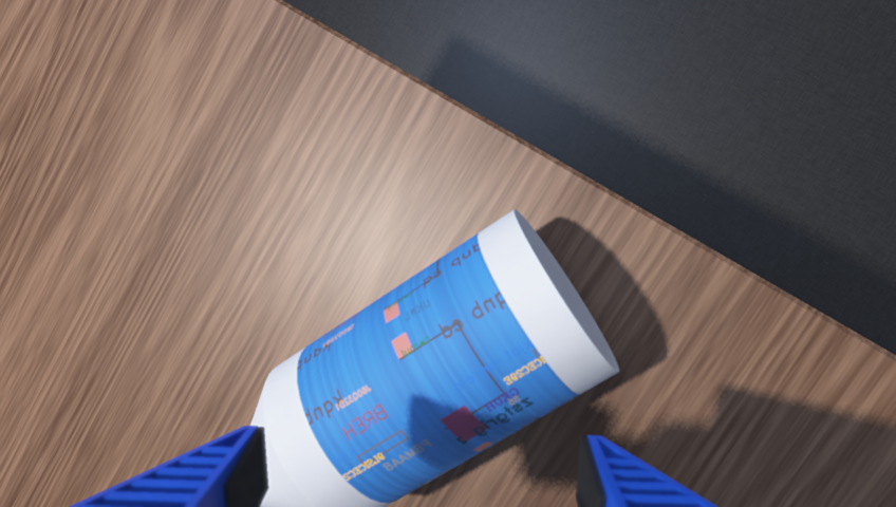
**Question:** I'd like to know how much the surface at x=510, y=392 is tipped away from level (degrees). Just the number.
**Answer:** 35

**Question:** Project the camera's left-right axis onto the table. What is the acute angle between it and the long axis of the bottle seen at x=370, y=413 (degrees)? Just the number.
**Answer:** 32

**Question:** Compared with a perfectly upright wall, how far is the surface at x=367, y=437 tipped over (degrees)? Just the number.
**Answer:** 76

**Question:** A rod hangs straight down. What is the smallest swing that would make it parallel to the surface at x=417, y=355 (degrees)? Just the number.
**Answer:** 77

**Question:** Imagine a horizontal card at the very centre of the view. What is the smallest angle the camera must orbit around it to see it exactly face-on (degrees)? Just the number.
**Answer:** 14

